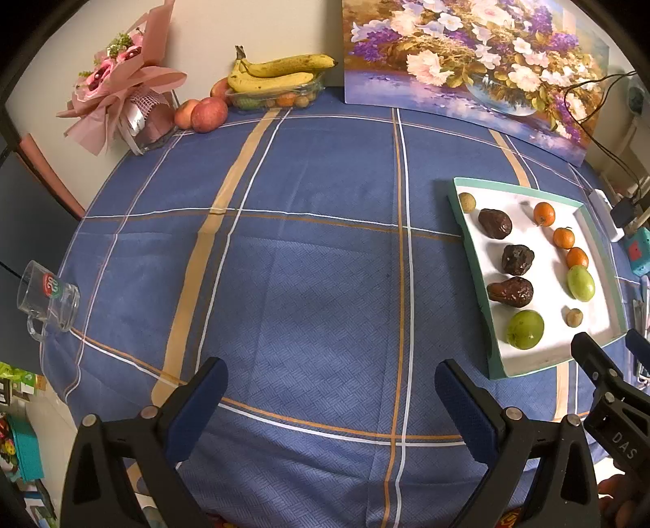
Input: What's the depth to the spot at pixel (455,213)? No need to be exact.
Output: That's 26 cm.
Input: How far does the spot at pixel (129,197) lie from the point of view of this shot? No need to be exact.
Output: Estimated at 33 cm.
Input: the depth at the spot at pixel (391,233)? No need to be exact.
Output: Looks like 26 cm.
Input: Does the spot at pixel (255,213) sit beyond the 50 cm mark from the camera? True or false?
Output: false
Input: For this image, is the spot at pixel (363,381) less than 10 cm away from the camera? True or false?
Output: false
